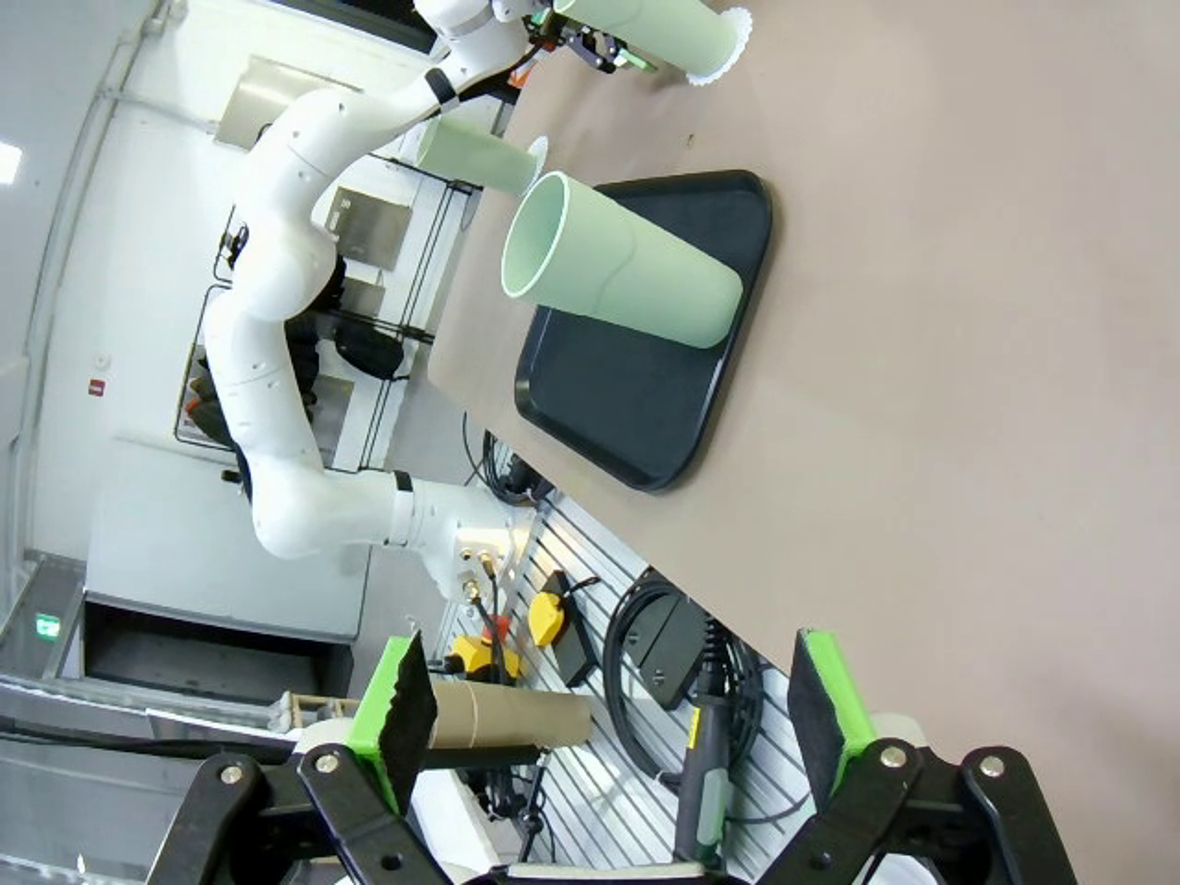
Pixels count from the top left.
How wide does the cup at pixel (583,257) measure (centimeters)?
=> I'd say 7.3cm.
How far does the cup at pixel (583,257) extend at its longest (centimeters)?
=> Approximately 16.8cm.
